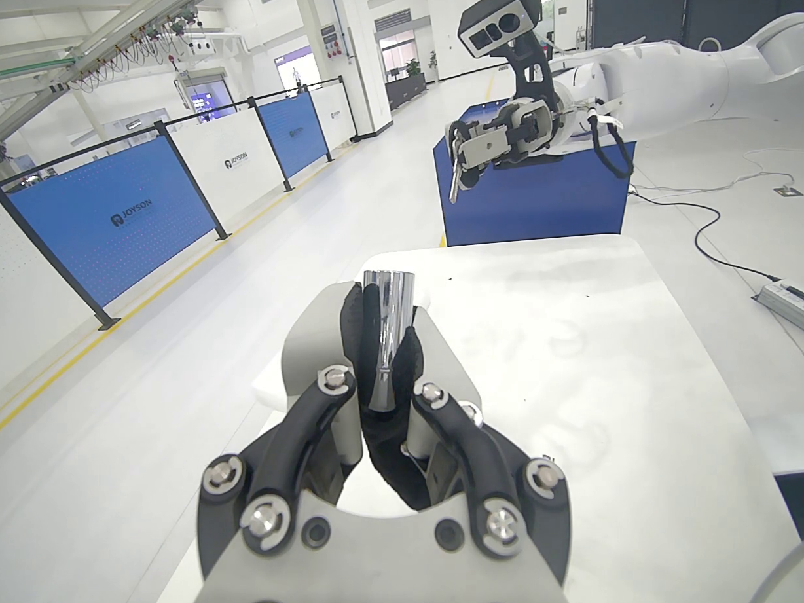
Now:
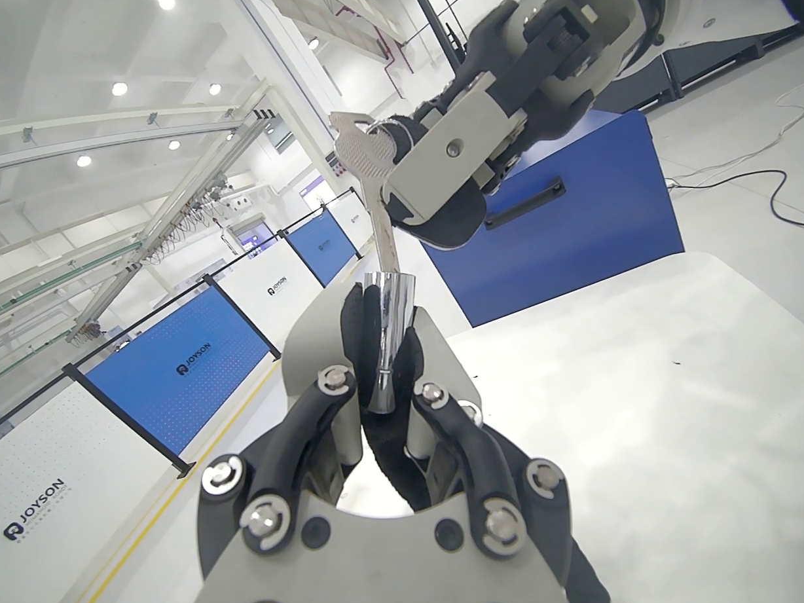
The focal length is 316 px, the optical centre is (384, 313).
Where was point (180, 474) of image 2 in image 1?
[102, 326]
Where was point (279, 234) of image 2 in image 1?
[248, 102]
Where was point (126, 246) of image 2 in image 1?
[54, 60]
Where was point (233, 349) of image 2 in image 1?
[176, 215]
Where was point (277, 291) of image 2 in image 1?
[234, 166]
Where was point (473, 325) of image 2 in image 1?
[449, 244]
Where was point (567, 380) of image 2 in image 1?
[515, 292]
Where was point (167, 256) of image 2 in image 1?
[101, 86]
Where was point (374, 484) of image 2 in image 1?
hidden
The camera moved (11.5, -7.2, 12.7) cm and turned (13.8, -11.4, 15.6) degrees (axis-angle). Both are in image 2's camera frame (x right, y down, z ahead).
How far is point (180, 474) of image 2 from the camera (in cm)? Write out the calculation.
Same point in image 1: (102, 326)
Lens distortion: too large to triangulate
Estimated depth ≈ 253.0 cm
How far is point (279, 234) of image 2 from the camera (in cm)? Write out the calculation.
Same point in image 1: (248, 102)
Lens distortion: too large to triangulate
Estimated depth ≈ 443.0 cm
